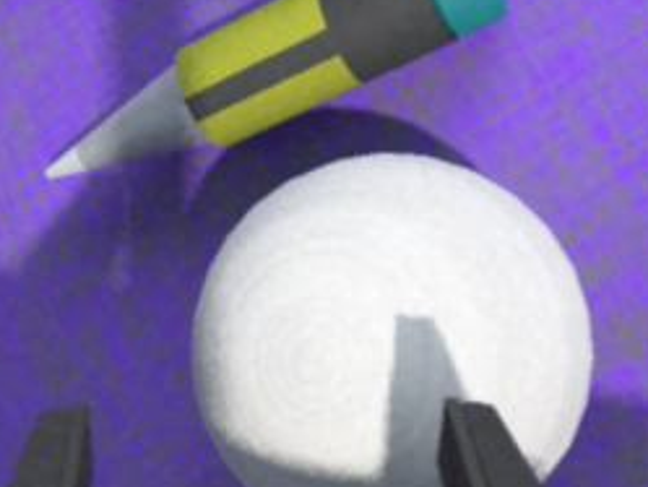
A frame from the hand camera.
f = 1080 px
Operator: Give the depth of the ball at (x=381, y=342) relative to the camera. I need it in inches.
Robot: 5.1
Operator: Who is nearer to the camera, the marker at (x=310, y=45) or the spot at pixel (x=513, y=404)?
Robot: spot at pixel (x=513, y=404)
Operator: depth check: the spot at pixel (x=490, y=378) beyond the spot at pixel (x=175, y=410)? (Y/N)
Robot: N
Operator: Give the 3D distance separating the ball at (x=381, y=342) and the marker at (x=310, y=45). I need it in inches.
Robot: 2.5
